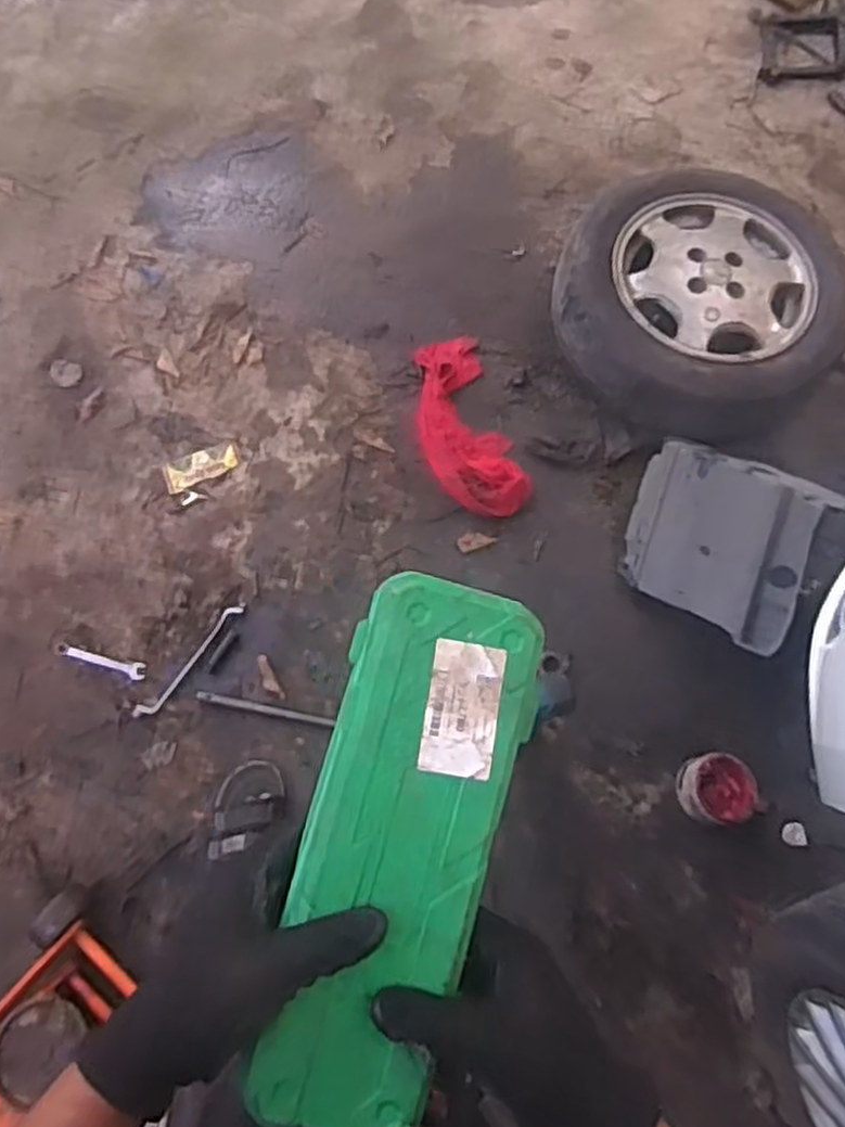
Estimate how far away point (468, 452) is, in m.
1.565
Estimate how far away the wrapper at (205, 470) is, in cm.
155.2
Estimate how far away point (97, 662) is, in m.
1.400
